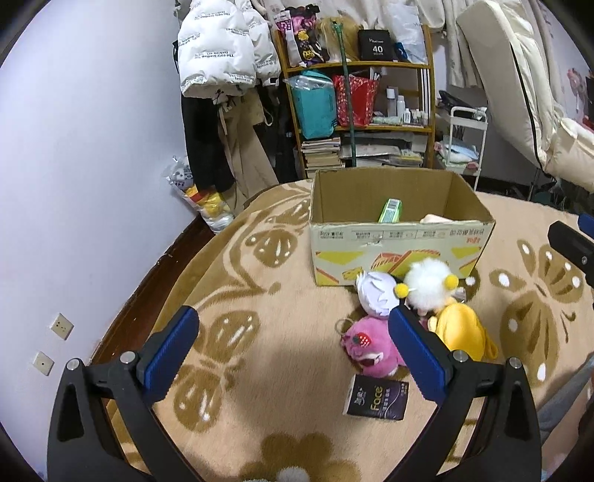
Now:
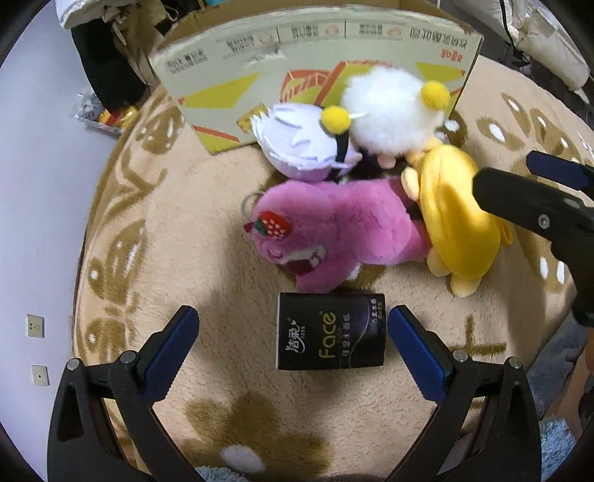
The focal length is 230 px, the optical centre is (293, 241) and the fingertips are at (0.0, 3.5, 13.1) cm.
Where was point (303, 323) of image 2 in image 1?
[365, 390]
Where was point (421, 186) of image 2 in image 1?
[437, 326]
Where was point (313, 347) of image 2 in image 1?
[368, 403]
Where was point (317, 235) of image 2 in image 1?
[382, 348]
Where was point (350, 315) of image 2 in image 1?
[389, 390]
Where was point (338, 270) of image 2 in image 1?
[387, 366]
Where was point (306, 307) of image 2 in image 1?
[368, 383]
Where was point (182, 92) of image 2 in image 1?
[320, 249]
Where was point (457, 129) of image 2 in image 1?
[473, 283]
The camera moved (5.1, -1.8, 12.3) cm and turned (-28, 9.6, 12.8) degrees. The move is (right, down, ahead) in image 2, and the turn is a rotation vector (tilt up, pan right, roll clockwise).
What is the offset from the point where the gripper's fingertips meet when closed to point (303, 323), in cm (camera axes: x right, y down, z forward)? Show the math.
In image 1: (365, 390)
Lens distortion: too large to triangulate
Depth: about 12.1 cm
Right of the camera: about 0.6 cm
Down from the camera: about 4.5 cm
Offset = (right, down, depth) - fingertips = (0.6, 4.5, 12.1) - (0.0, 3.5, 13.1) = (0.6, 1.0, -1.0) cm
Would the fingertips close on that exact spot? yes
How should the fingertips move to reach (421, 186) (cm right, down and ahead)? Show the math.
In image 1: (437, 326)
Lens distortion: too large to triangulate
Depth: about 11.4 cm
Right of the camera: about 7.3 cm
Down from the camera: about -3.2 cm
Offset = (right, down, depth) - fingertips = (7.3, -3.2, 11.4) - (0.0, 3.5, 13.1) = (7.3, -6.7, -1.7) cm
Would the fingertips close on that exact spot? no
